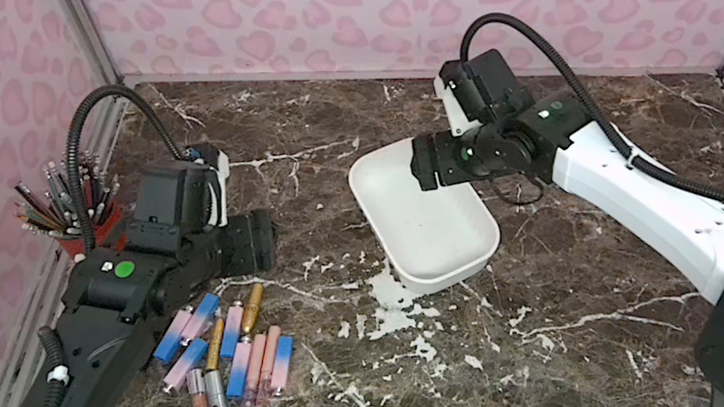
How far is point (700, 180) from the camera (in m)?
1.083
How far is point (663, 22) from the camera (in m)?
1.193
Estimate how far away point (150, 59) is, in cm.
125.5
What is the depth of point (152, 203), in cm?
57.9
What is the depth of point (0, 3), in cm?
94.8
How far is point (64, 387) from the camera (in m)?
0.460
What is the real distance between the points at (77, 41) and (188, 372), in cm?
63.9
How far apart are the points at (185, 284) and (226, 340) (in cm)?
36.7
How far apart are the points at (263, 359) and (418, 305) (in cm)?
23.0
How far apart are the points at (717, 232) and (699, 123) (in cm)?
73.0
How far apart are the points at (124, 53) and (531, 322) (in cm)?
88.0
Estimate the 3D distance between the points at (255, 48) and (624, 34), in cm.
69.6
